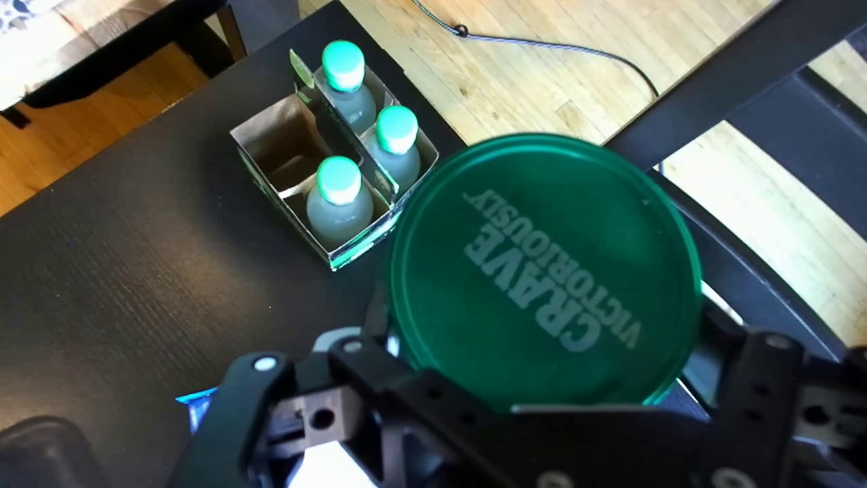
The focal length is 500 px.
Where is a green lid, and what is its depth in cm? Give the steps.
Position in the image: (395, 120)
Opposite edges: (397, 106), (397, 153)
Size in pixels = 153 − 106 = 47 px
True size ≈ 2.9 cm
Distance = focal length × true size / size in pixels = 500 × 2.9 / 47 = 30.9 cm
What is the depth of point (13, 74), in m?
0.46
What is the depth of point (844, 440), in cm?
11.3
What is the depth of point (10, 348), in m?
0.39
